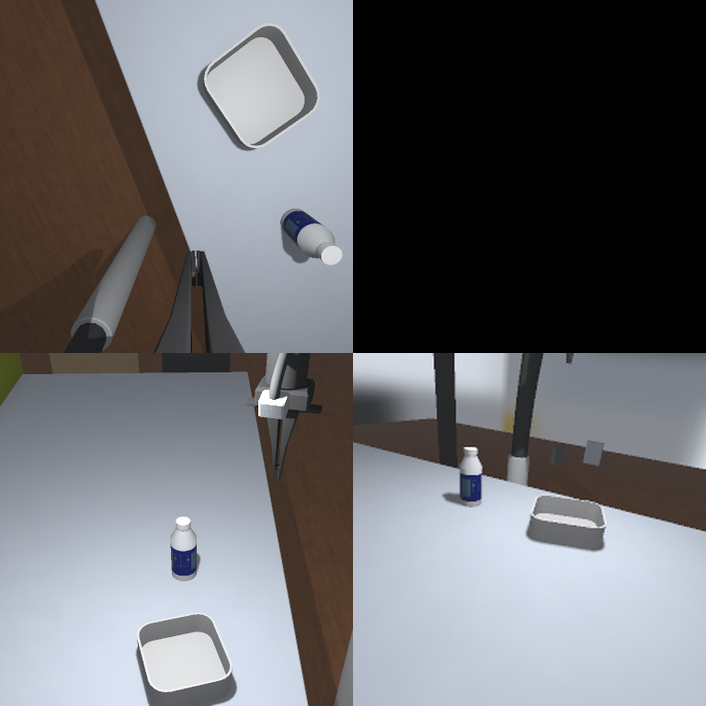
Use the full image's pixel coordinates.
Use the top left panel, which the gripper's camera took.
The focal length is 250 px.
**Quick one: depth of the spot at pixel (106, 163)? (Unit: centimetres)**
The spot at pixel (106, 163) sits about 115.5 cm away.

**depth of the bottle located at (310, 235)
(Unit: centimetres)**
Depth: 38.7 cm.

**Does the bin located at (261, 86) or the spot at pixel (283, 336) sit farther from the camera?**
The spot at pixel (283, 336) is more distant.

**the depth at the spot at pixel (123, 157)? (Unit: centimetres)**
Looks like 114.5 cm.

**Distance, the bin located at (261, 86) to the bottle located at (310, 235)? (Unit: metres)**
I get 0.267 m.

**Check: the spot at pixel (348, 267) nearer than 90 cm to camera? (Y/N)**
Y.

